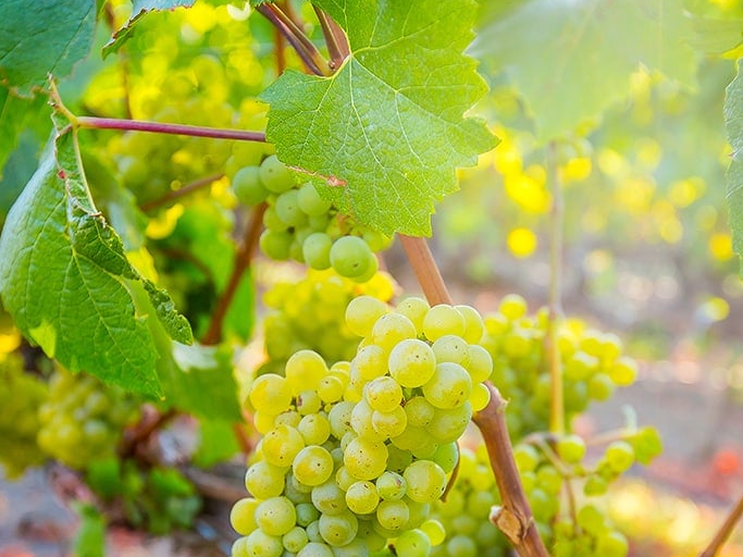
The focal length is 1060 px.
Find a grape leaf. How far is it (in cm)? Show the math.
Pixel: (75, 276)
Endpoints: (34, 177), (127, 388)
Size in pixels = √((127 − 34)² + (388 − 177)²) = 231 px
Actual size ≈ 9.3 cm
Depth = focal length × actual size ÷ size in pixels = 1060 × 9.3 ÷ 231 = 42.7 cm
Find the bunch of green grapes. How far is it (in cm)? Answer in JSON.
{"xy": [342, 475], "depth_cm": 37.8}
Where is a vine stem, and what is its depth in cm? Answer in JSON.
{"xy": [524, 521], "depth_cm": 39.7}
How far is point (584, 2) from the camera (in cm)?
59.3
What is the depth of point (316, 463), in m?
0.378
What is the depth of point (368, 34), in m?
0.383
